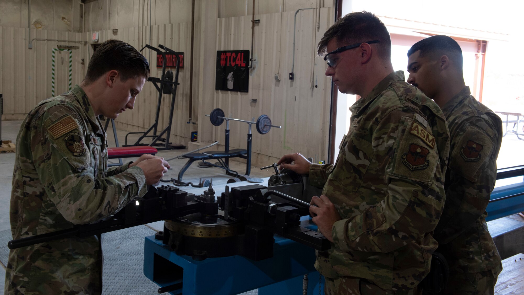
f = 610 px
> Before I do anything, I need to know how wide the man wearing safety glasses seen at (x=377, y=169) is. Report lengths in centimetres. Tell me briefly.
roughly 47 cm
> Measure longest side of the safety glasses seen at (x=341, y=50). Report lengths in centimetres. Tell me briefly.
Looks like 18 cm.
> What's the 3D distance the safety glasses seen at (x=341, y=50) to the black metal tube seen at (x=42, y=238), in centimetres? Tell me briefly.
Estimated: 102 cm.
